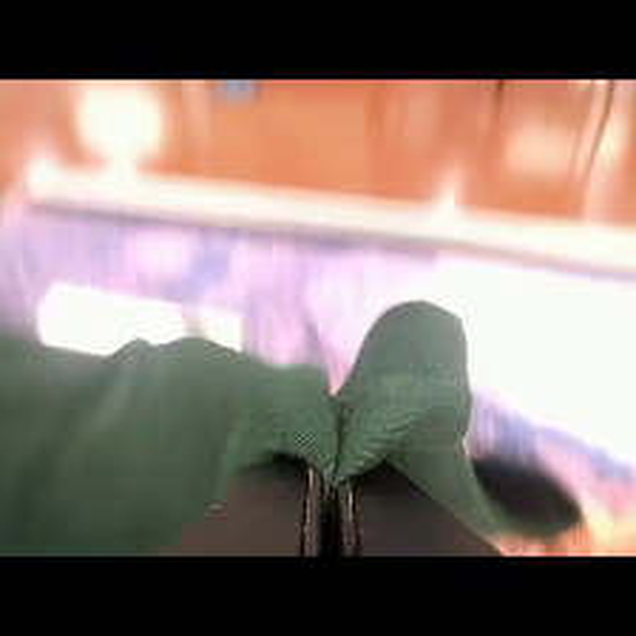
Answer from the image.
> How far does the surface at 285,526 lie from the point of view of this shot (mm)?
110 mm
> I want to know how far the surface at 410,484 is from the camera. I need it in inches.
5.1 in
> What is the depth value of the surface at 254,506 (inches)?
4.6 in
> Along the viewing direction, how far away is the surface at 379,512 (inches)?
4.6 in
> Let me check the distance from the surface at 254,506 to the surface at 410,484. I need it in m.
0.033 m
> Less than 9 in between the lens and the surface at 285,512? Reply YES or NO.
YES
